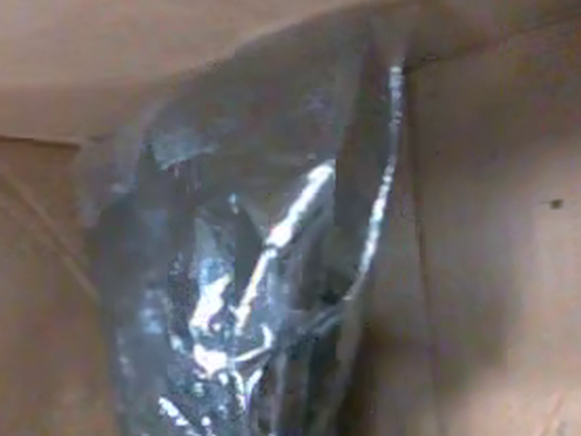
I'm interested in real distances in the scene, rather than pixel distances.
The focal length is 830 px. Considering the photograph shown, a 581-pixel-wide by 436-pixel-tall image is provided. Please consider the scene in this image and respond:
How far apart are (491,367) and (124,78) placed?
126 millimetres

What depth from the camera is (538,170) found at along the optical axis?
0.214 m

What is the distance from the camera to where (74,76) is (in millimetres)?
222

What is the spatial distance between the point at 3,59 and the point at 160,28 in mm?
43

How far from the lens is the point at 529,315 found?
0.213 meters

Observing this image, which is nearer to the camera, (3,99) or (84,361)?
(3,99)

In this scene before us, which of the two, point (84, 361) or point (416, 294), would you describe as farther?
point (84, 361)

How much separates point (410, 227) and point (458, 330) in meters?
0.032

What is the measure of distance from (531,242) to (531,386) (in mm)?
37

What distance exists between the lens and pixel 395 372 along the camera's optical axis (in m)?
0.238

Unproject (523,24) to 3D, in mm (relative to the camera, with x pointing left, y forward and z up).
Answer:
(-59, 214, 49)

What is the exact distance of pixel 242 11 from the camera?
0.190 meters

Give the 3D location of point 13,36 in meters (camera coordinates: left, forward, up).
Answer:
(0.065, 0.190, 0.043)

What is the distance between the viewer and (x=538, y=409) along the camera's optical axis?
21.1 centimetres

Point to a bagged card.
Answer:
[248,334]

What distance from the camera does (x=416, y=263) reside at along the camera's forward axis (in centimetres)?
23.5

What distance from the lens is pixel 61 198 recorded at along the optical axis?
289 millimetres
